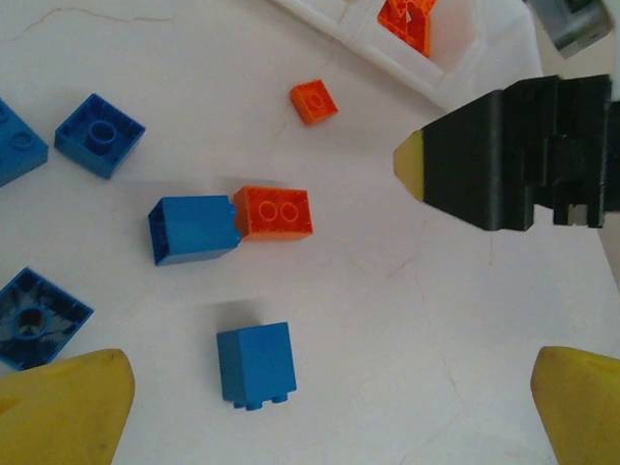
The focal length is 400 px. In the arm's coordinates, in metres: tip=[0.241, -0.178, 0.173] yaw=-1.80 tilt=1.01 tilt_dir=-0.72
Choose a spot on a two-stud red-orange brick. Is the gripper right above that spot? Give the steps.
Two-stud red-orange brick: pixel (273, 212)
Where the gripper would land: (154, 379)
Error right in the picture ≈ 0.055 m
Error up in the picture ≈ 0.101 m
Picture right, in the arm's axes = (cos(yaw), sin(yaw)) = (cos(-1.80), sin(-1.80)) = (-0.227, -0.974)
Picture up, in the arm's axes = (-sin(yaw), cos(yaw)) = (0.974, -0.227)
Move = error right · picture right + error up · picture up = 0.055 · (-0.227, -0.974) + 0.101 · (0.974, -0.227) = (0.086, -0.076) m
Goal = tip + move = (0.241, -0.178) + (0.086, -0.076) = (0.327, -0.254) m
Distance to move = √(0.086² + (-0.076)²) = 0.115 m
Lined up (within 0.02 m)? 0.115 ≥ 0.02, so no
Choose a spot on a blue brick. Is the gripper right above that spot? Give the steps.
Blue brick: pixel (192, 228)
Where the gripper would land: (154, 379)
Error right in the picture ≈ 0.001 m
Error up in the picture ≈ 0.075 m
Picture right, in the arm's axes = (cos(yaw), sin(yaw)) = (cos(-1.80), sin(-1.80)) = (-0.227, -0.974)
Picture up, in the arm's axes = (-sin(yaw), cos(yaw)) = (0.974, -0.227)
Move = error right · picture right + error up · picture up = 0.001 · (-0.227, -0.974) + 0.075 · (0.974, -0.227) = (0.073, -0.018) m
Goal = tip + move = (0.241, -0.178) + (0.073, -0.018) = (0.314, -0.196) m
Distance to move = √(0.073² + (-0.018)²) = 0.075 m
Lined up (within 0.02 m)? 0.075 ≥ 0.02, so no
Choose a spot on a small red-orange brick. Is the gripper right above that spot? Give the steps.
Small red-orange brick: pixel (314, 101)
Where the gripper would land: (154, 379)
Error right in the picture ≈ 0.093 m
Error up in the picture ≈ 0.214 m
Picture right, in the arm's axes = (cos(yaw), sin(yaw)) = (cos(-1.80), sin(-1.80)) = (-0.227, -0.974)
Picture up, in the arm's axes = (-sin(yaw), cos(yaw)) = (0.974, -0.227)
Move = error right · picture right + error up · picture up = 0.093 · (-0.227, -0.974) + 0.214 · (0.974, -0.227) = (0.187, -0.139) m
Goal = tip + move = (0.241, -0.178) + (0.187, -0.139) = (0.428, -0.317) m
Distance to move = √(0.187² + (-0.139)²) = 0.233 m
Lined up (within 0.02 m)? 0.233 ≥ 0.02, so no
